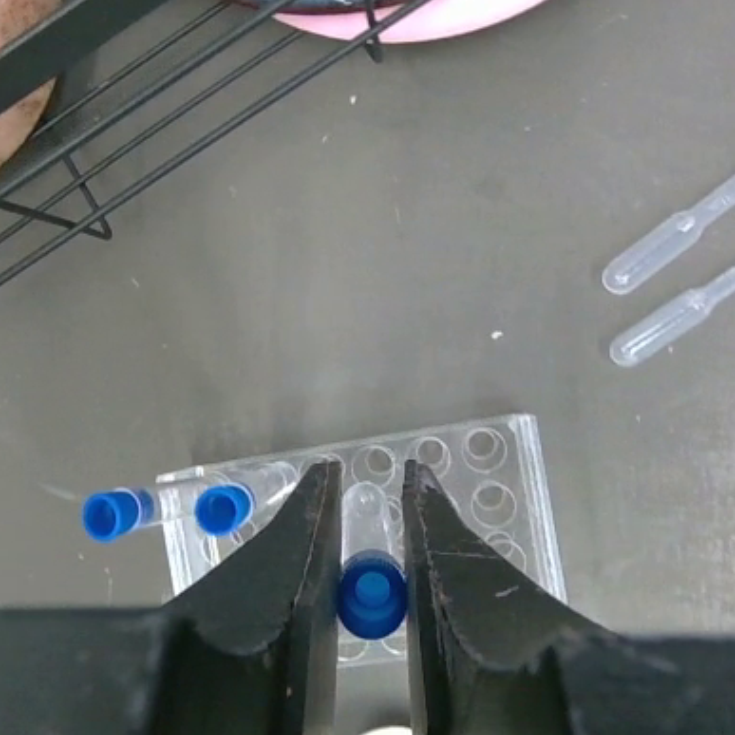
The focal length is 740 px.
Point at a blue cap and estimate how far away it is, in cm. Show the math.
Pixel: (373, 597)
Opposite edges: (373, 551), (373, 639)
Apparent size = 639 - 551 = 88 px
Physical size: about 1.4 cm
Distance from the camera = focal length * physical size / apparent size = 740 * 1.4 / 88 = 11.8 cm
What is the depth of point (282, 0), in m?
0.180
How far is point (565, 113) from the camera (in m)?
0.277
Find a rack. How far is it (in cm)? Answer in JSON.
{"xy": [69, 202], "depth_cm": 29.8}
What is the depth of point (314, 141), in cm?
28.8
